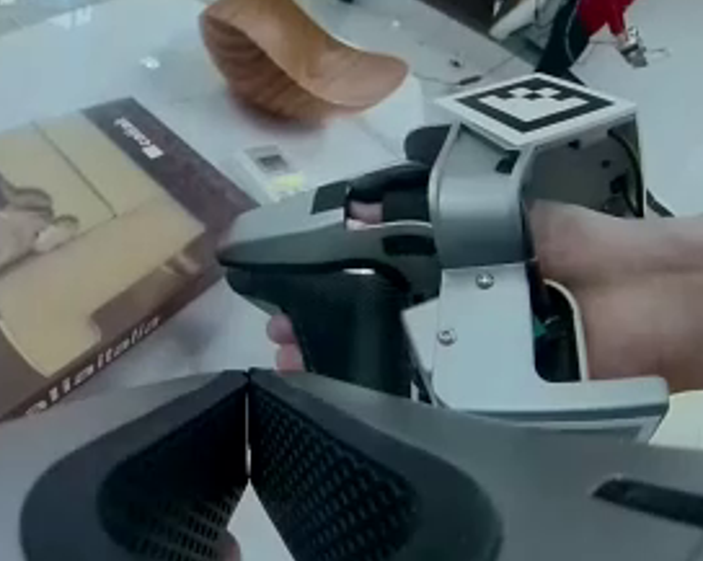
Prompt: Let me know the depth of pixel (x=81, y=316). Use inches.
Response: Roughly 5.9 in.

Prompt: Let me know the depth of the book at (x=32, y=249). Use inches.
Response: Roughly 6.0 in.

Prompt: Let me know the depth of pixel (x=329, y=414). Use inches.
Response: Roughly 3.5 in.

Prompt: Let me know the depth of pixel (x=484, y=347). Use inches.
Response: Roughly 4.3 in.

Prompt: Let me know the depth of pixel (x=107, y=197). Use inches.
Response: Roughly 7.5 in.

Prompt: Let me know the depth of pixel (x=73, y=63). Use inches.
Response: Roughly 10.8 in.

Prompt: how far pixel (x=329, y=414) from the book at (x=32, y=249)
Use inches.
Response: Roughly 6.6 in.

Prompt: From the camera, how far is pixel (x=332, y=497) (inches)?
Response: Roughly 3.4 in.

